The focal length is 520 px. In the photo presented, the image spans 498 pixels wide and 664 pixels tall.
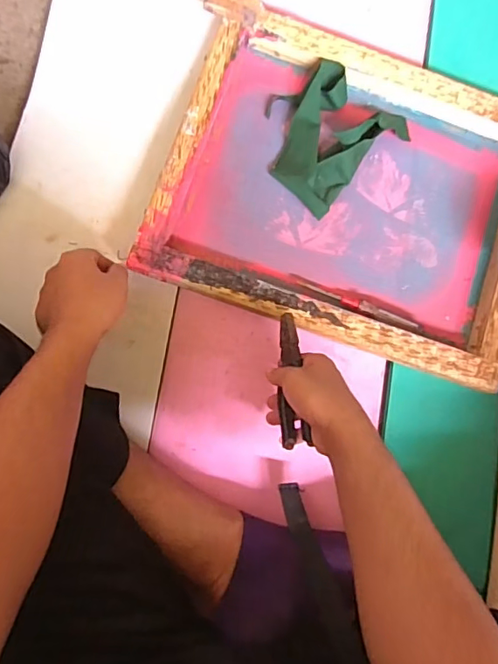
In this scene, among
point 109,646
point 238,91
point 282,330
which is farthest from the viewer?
point 238,91

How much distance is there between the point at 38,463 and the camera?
0.399 metres

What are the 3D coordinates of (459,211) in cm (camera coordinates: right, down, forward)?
(27.7, -16.1, 68.4)

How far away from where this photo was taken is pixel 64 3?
2.053 ft

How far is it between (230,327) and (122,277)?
15.5 centimetres

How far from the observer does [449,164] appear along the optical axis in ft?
2.264

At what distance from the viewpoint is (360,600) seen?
420mm

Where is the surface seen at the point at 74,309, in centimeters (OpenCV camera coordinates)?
(-16.4, -2.2, 47.5)

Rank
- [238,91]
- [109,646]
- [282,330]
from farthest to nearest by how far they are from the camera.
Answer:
[238,91], [282,330], [109,646]

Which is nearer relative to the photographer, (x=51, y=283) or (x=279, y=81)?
(x=51, y=283)

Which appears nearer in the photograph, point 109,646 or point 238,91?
point 109,646

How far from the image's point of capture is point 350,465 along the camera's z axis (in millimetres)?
453

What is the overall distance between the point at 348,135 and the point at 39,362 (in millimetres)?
461

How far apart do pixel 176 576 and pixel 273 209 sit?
43.0cm

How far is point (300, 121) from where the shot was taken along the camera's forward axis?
64.7 cm

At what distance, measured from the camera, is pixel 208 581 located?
0.533 m

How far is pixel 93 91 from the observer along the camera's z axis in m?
0.633

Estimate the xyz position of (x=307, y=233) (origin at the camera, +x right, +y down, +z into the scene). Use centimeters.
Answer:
(7.3, -12.7, 65.1)

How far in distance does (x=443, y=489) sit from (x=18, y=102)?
0.713 metres

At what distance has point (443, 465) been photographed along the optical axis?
0.649 meters

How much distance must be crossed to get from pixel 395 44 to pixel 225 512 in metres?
0.644

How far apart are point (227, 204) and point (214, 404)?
0.250 m

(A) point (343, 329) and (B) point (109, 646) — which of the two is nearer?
(B) point (109, 646)
